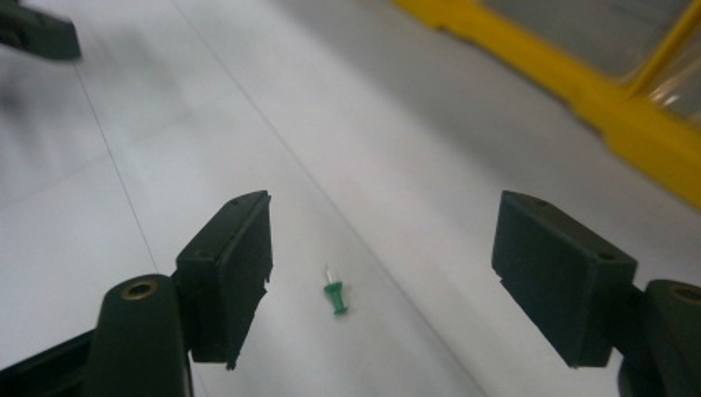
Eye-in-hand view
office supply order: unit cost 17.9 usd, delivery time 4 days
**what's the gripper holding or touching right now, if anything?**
nothing

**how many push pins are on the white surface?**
just one

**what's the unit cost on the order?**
17.9 usd

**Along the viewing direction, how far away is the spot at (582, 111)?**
~19.3 centimetres

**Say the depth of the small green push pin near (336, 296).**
~16.2 centimetres

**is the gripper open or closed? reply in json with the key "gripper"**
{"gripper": "open"}

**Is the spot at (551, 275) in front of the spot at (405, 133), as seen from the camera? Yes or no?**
yes

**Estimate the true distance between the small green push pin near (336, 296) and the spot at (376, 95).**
~13.4 centimetres

